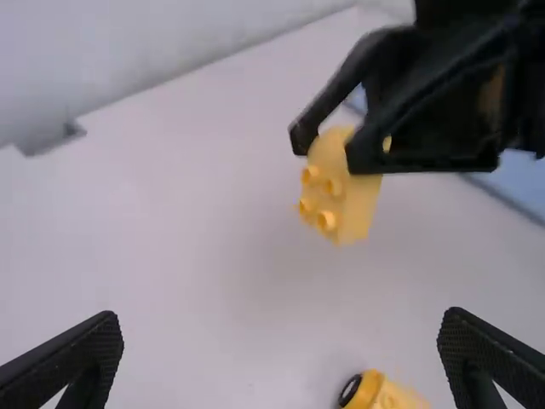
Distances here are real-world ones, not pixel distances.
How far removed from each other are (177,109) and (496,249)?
17.29 inches

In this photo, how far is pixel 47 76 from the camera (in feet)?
1.18

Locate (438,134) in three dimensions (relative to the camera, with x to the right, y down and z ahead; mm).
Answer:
(78, -36, 162)

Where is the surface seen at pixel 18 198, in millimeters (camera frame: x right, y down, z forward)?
(-248, -9, 312)

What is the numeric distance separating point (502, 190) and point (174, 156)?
444 mm

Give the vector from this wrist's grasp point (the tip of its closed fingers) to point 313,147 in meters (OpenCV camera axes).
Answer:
(0.015, -0.063, 0.062)

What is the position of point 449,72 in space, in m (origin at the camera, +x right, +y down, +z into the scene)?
(0.067, -0.053, 0.130)

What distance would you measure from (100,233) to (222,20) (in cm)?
38.5

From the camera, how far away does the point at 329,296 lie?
12.44 inches

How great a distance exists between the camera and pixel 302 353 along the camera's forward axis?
27.8 centimetres

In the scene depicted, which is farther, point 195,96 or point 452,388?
point 195,96

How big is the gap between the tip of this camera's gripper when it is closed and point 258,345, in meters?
0.20

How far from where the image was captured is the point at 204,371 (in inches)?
10.02

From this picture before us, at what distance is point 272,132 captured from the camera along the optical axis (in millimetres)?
449

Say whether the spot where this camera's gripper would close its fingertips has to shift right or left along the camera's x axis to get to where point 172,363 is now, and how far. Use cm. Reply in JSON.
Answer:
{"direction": "left", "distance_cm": 8.3}

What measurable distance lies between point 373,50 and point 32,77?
36.2 centimetres

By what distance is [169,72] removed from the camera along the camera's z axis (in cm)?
49.3

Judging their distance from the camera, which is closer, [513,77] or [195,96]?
[513,77]

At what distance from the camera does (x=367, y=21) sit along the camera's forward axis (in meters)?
0.75

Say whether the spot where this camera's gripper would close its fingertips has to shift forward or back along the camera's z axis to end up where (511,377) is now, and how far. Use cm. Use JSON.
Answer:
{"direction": "back", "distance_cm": 2.8}

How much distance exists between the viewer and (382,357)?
11.41 inches

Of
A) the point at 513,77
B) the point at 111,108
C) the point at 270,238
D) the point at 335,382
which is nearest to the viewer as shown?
the point at 513,77

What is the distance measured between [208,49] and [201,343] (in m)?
0.45

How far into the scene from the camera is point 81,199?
0.32 meters

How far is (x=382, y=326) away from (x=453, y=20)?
0.25 metres

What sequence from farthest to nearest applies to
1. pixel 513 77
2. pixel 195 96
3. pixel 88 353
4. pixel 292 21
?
pixel 292 21 > pixel 195 96 > pixel 513 77 > pixel 88 353

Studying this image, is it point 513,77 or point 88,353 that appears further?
point 513,77
